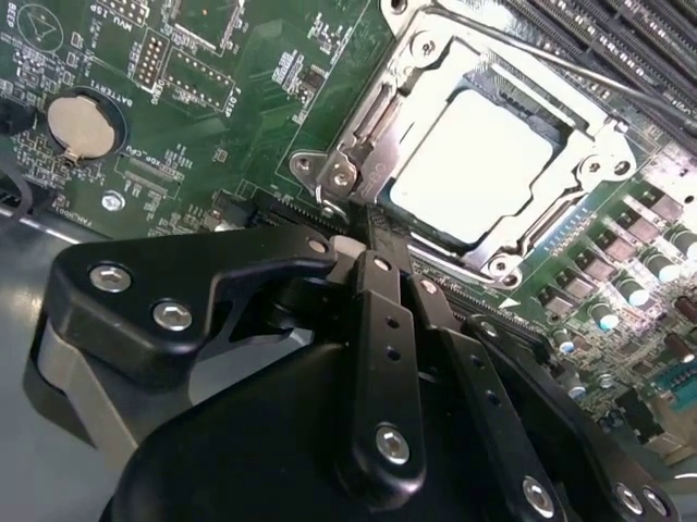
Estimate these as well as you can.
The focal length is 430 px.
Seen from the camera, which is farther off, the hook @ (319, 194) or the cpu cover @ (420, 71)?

the hook

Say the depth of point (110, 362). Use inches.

2.6in

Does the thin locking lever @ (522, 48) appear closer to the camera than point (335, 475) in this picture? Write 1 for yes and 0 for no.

0

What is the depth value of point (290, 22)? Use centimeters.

12.3cm

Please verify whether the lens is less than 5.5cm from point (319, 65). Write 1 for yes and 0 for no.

0

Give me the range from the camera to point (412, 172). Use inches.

5.5in

